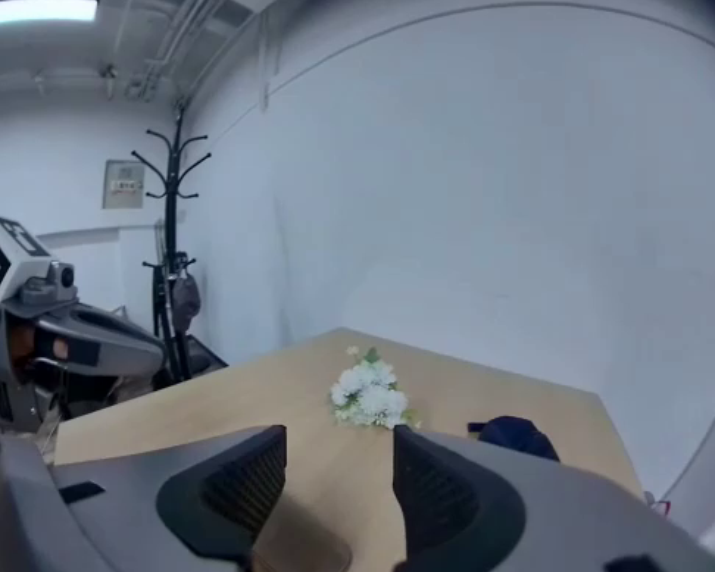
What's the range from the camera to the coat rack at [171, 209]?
I'd estimate 90.5 centimetres.
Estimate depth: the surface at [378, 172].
Around 95.6 centimetres.
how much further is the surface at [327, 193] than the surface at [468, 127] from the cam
Around 38.3 centimetres deeper.
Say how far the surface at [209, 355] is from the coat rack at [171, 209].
Best guess: 195.5 centimetres.
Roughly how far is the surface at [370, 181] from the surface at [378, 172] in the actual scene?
It comes to 5.5 centimetres.
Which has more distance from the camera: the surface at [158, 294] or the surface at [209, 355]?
The surface at [209, 355], it's more distant.
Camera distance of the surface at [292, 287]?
Close to 130.9 centimetres.
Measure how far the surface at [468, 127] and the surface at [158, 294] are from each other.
My estimate is 149.1 centimetres.
